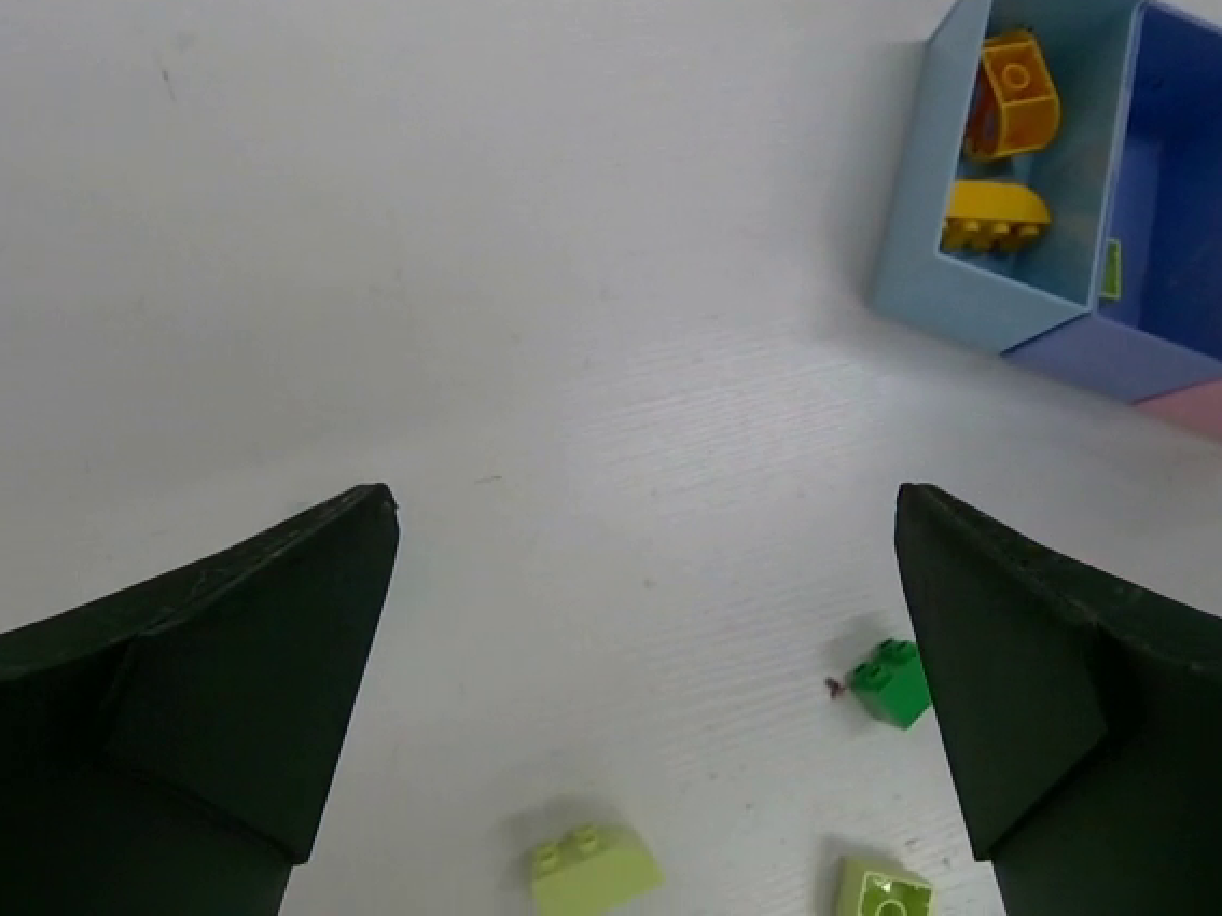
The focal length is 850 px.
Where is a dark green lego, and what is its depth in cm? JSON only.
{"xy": [891, 682], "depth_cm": 35.0}
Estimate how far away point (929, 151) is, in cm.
39.0
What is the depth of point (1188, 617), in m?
0.09
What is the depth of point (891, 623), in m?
0.39
